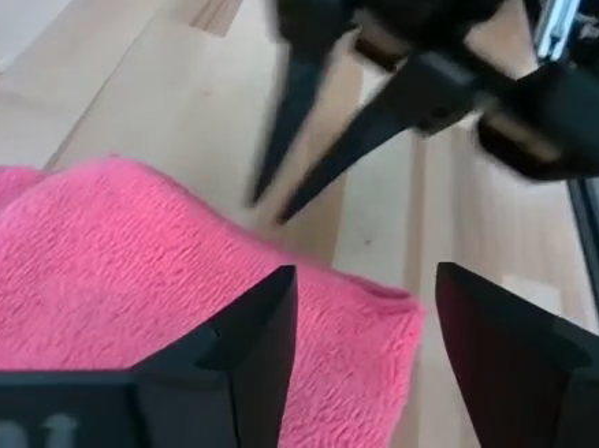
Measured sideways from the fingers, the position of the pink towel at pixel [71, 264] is 11 cm to the left.
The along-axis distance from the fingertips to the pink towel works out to 6 cm.
